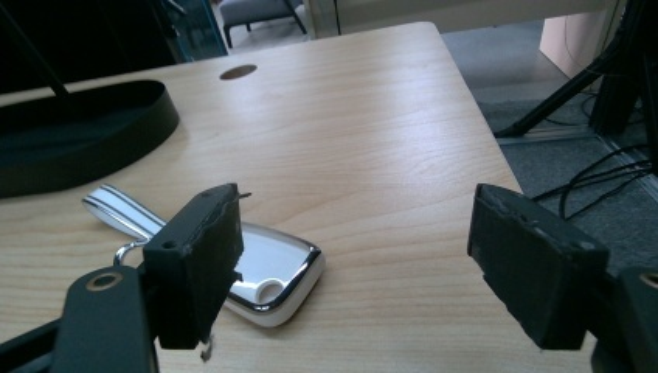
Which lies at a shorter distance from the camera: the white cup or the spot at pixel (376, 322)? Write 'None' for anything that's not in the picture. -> None
Any tray in view? -> Yes.
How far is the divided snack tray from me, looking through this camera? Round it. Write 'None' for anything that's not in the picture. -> None
Compute the depth of the spot at pixel (464, 278) in camera coordinates. No need to be exact. -> About 144 mm.
